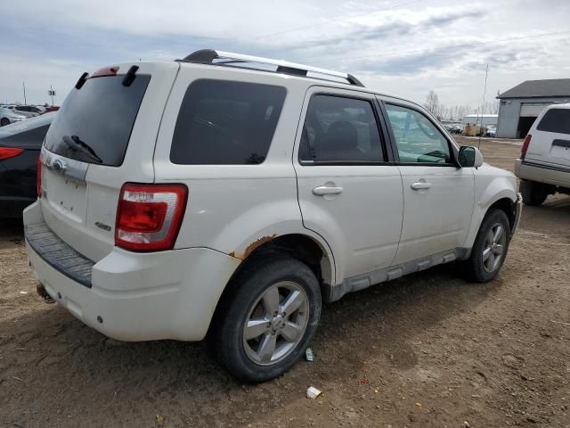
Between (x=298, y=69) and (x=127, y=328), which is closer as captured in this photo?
(x=127, y=328)

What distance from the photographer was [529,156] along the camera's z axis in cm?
865

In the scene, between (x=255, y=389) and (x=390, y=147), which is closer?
(x=255, y=389)

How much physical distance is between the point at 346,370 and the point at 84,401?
63.3 inches

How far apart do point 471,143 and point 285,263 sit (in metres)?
34.9

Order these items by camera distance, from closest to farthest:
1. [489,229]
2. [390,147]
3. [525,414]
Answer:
[525,414] → [390,147] → [489,229]

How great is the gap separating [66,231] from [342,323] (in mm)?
2150

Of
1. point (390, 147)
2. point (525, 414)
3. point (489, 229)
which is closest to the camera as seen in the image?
point (525, 414)

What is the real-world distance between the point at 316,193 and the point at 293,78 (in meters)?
0.73

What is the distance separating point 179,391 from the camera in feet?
8.81

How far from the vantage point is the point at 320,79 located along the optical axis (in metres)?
3.01

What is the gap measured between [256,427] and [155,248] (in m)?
1.12

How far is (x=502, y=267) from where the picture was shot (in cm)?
520

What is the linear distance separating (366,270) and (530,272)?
109 inches

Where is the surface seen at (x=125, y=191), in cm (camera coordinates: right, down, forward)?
(-78, -11, 219)

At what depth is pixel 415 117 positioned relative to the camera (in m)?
3.77

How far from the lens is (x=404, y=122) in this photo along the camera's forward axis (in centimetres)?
363

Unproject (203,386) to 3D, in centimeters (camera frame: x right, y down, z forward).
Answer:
(-50, 105, 274)

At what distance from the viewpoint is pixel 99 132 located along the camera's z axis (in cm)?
250

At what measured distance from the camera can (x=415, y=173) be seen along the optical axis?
3.51m

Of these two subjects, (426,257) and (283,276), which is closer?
(283,276)

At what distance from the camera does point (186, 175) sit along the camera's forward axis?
224 centimetres

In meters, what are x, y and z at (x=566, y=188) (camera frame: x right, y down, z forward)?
(5.31, -0.48, 8.49)
